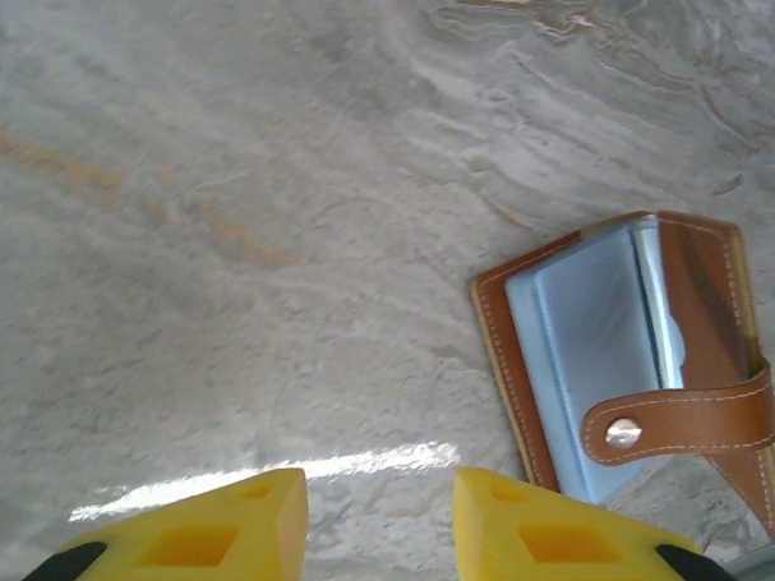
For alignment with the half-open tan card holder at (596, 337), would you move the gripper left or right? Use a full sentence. The half-open tan card holder at (596, 337) lies to the gripper's right.
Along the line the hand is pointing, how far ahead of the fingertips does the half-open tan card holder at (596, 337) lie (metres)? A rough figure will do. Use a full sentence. Along where the gripper points, the separation between its tips and the half-open tan card holder at (596, 337) is 0.10 metres.
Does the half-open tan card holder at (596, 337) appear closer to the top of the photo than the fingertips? Yes.
